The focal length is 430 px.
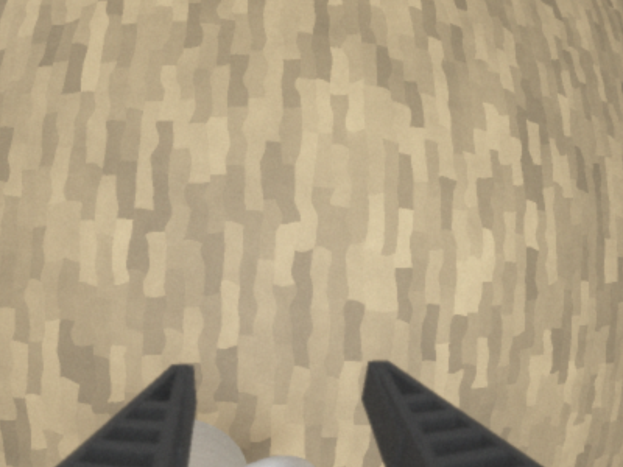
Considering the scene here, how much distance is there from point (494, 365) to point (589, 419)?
0.447 feet

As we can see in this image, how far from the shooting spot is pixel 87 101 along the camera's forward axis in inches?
9.25

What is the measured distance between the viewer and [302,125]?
26.3 centimetres

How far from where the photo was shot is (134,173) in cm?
23.8

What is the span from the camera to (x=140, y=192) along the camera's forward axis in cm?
23.7

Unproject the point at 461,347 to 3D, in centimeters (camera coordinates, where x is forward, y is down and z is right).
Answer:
(27.4, 7.6, 10.4)

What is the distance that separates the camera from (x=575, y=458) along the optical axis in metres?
0.294

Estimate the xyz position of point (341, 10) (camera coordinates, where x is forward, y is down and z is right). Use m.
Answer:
(0.280, -0.160, 0.027)

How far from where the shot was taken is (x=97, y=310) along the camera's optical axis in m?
0.225

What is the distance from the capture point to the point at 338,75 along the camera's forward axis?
273mm

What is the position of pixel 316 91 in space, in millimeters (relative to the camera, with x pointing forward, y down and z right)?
(268, -92, 5)

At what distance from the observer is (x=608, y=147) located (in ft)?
1.079

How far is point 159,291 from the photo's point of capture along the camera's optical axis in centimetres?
23.4
